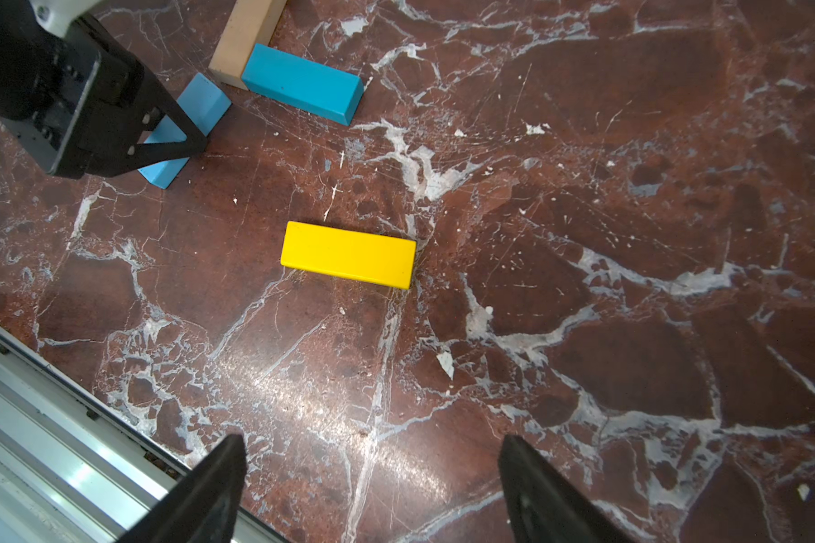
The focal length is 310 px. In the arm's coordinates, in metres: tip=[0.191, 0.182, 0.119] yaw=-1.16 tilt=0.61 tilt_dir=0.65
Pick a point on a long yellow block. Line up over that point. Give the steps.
Long yellow block: at (348, 254)
Where the gripper would land: (402, 374)
Error right in the image ≈ -0.034 m
Error up in the image ≈ 0.076 m
Image right, in the arm's axes = (cos(yaw), sin(yaw)) = (cos(-1.16), sin(-1.16)) = (0.399, -0.917)
Image up, in the arm's axes = (-sin(yaw), cos(yaw)) = (0.917, 0.399)
Move = error right × image right + error up × image up = -0.034 × (0.399, -0.917) + 0.076 × (0.917, 0.399) = (0.056, 0.062) m
Target = tip + move = (0.191, 0.182) + (0.056, 0.062) = (0.247, 0.244) m
Distance to move = √(0.056² + 0.062²) = 0.084 m
Lined up to begin with (within 0.02 m)? 0.084 ≥ 0.02, so no
